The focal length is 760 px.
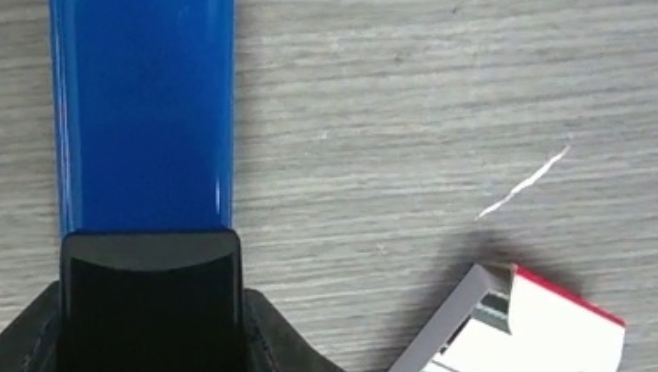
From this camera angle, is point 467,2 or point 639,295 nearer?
point 467,2

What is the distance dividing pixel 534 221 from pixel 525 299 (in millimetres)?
21

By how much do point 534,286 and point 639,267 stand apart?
0.128 ft

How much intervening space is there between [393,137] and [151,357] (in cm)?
8.9

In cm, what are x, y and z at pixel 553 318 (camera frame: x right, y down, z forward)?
(5.0, 3.1, 19.0)

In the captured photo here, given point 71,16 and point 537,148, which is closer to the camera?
point 71,16

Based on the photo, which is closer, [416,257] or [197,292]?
[197,292]

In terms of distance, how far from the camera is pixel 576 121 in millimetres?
188

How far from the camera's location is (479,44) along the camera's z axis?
17.3cm

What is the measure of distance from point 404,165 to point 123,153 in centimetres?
9.2

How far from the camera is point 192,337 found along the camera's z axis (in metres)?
0.11

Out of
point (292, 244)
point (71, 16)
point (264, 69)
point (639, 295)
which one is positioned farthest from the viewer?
point (639, 295)

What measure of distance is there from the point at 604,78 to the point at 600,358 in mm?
66

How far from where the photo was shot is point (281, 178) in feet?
0.58

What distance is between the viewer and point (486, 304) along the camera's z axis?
19.0 cm

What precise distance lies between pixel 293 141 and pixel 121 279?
76 millimetres

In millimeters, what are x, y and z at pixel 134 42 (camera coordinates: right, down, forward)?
(-26, -19, 99)

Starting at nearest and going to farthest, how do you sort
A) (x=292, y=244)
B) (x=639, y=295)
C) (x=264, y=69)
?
(x=264, y=69)
(x=292, y=244)
(x=639, y=295)

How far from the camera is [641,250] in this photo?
0.21 m

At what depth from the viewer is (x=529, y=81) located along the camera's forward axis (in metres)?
0.18

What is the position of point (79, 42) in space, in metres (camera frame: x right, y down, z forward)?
(-0.033, -0.019, 0.097)

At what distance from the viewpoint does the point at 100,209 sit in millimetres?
105

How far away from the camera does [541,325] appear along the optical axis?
7.44 inches
